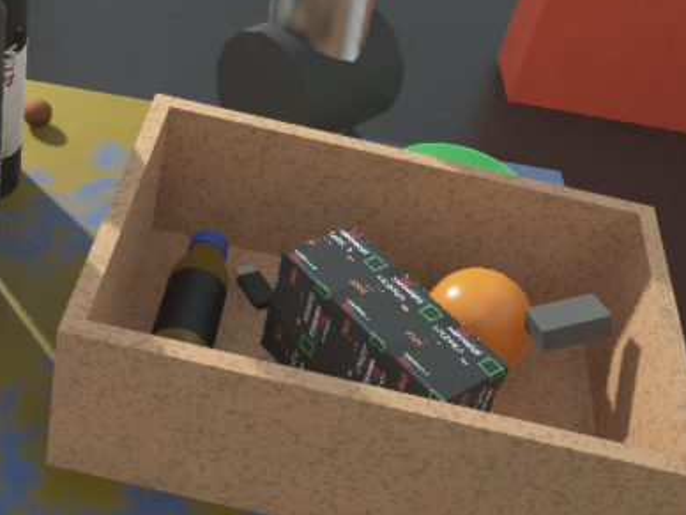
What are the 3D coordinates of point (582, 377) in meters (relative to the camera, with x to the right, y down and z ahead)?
(0.181, 0.091, 0.863)

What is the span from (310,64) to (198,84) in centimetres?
170.7

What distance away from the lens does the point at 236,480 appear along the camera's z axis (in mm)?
684

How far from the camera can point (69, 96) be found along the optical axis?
3.277ft

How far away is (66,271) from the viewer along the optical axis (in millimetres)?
826

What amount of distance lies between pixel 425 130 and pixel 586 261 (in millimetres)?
1725

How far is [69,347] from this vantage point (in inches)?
24.58

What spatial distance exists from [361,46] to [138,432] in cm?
37.4

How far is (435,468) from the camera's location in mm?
660

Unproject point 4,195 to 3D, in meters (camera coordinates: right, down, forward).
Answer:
(-0.271, -0.050, 0.872)

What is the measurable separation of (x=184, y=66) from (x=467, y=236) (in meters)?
1.804

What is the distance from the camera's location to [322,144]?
0.819 meters

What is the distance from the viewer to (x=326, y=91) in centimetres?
85.6

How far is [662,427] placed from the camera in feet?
2.311
